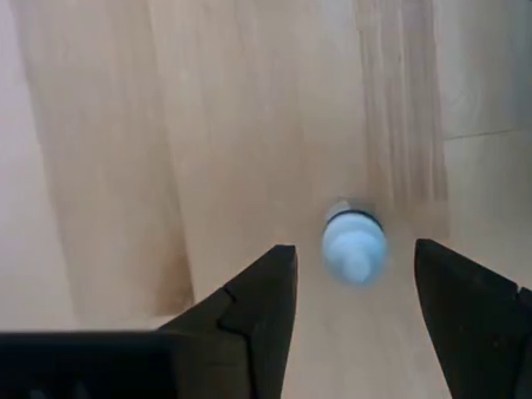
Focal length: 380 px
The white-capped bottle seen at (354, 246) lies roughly 0.004 m from the fingertips.
